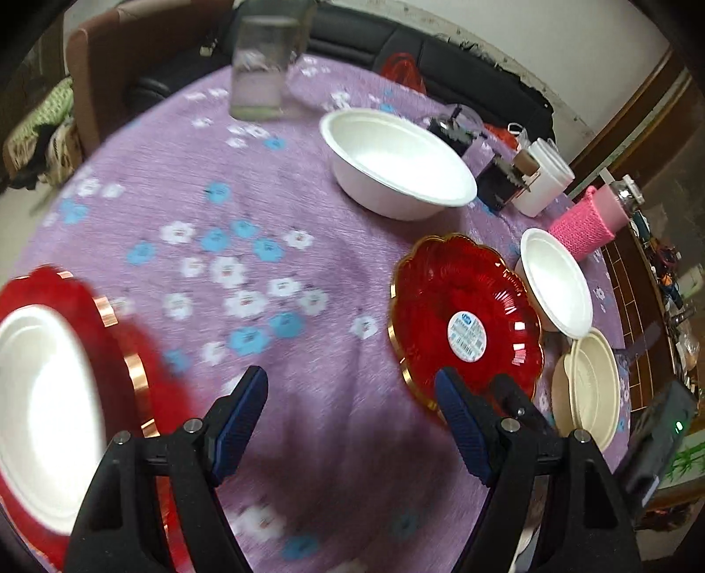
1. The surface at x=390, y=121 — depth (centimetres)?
24.7
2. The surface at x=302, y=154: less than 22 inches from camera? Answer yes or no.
Yes
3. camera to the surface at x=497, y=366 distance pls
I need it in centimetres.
20.8
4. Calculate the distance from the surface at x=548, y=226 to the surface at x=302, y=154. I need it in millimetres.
414
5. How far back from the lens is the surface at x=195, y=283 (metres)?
0.161
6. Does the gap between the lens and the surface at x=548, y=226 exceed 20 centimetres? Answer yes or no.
Yes
